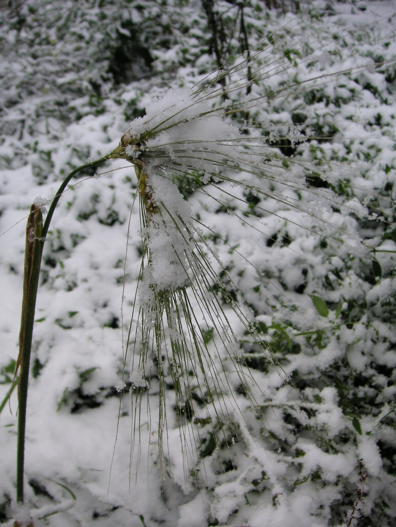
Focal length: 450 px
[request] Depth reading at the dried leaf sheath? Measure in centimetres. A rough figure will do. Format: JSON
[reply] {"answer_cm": 22}
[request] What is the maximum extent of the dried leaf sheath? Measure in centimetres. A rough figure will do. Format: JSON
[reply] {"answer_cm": 15}
